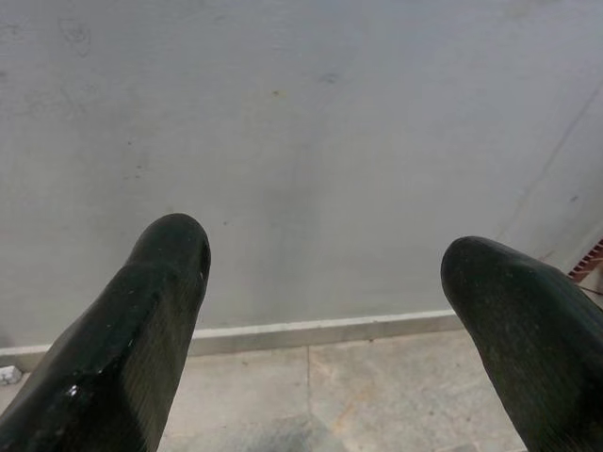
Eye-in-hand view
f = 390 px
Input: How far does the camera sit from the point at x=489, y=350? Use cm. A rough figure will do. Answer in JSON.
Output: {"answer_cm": 8}
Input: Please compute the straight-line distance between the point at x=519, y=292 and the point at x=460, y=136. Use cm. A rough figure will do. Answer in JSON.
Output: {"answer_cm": 64}
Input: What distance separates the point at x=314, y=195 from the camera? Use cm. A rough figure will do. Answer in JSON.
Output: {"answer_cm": 67}
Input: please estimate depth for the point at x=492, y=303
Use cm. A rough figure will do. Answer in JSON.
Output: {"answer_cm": 8}
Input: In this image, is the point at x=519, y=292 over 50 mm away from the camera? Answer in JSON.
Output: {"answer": true}
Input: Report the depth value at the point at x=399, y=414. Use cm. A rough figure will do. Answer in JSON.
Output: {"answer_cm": 91}
